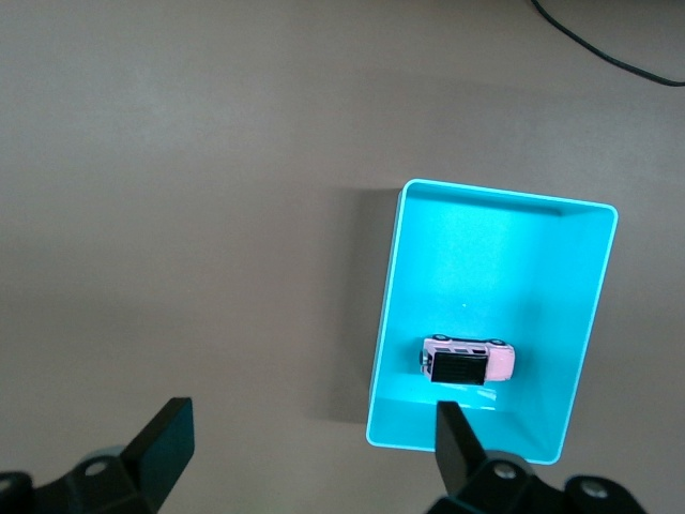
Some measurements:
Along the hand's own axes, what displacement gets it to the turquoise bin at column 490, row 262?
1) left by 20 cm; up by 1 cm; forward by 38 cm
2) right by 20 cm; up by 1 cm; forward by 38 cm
2)
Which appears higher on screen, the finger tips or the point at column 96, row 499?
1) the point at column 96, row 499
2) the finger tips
2)
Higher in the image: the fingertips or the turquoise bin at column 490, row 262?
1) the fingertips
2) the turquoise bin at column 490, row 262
2)
